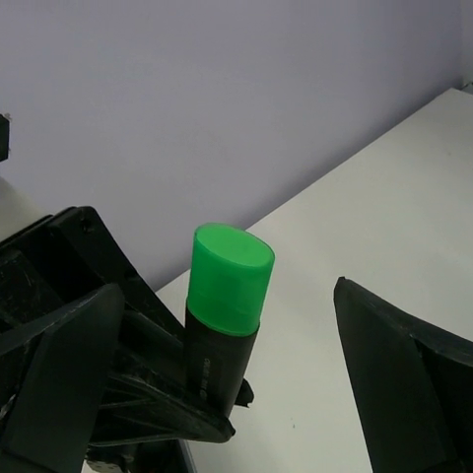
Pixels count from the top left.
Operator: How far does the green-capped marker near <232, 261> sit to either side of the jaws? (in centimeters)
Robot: Around 0.2 cm to the right.
